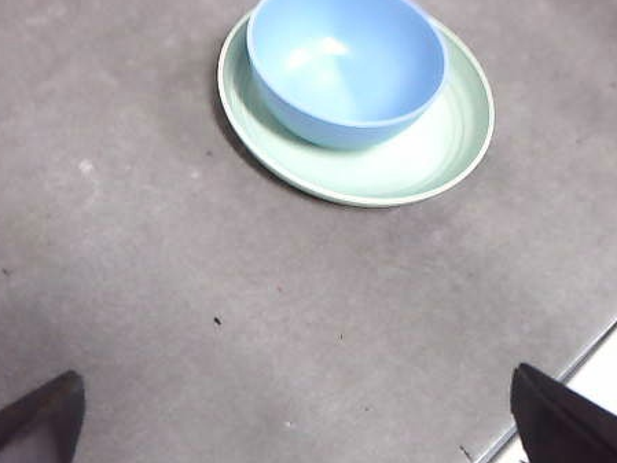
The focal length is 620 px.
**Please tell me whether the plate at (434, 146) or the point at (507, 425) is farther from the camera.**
plate at (434, 146)

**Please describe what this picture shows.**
A blue bowl rests on a pale green plate on a grey surface, with the dark tips of a gripper visible at the lower corners.

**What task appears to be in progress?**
Possibly handling or stacking dishes.

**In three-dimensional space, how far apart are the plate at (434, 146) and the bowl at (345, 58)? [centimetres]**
9.5

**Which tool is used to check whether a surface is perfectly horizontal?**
A spirit level.

